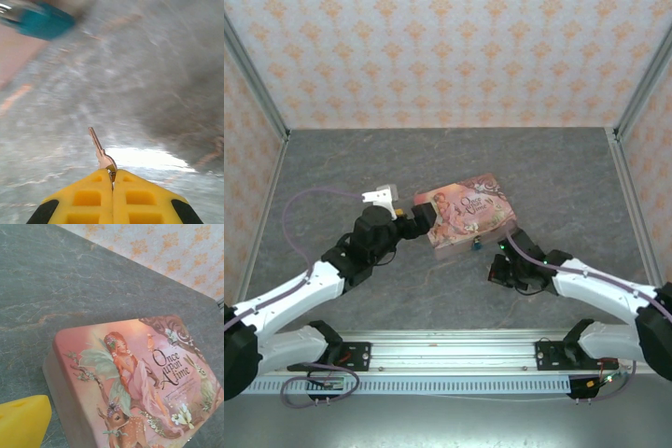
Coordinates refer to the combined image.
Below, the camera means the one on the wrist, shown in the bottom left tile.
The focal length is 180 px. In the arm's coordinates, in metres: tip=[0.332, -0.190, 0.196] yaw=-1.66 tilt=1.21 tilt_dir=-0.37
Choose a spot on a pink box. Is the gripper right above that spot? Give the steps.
Pink box: at (136, 382)
Going straight down, the gripper lands at: (49, 446)
Offset right in the picture ≈ 0.064 m
Offset up in the picture ≈ 0.064 m
Picture right, in the arm's axes = (cos(yaw), sin(yaw)) = (cos(-1.66), sin(-1.66)) = (-0.089, -0.996)
Picture up, in the arm's axes = (-sin(yaw), cos(yaw)) = (0.996, -0.089)
Move = offset right · picture right + offset up · picture up = 0.064 · (-0.089, -0.996) + 0.064 · (0.996, -0.089) = (0.058, -0.069) m
New position = tip + move = (0.332, -0.190) + (0.058, -0.069) = (0.390, -0.259) m
Distance to move = √(0.058² + (-0.069)²) = 0.090 m
Lined up (within 0.02 m)? 0.090 ≥ 0.02, so no
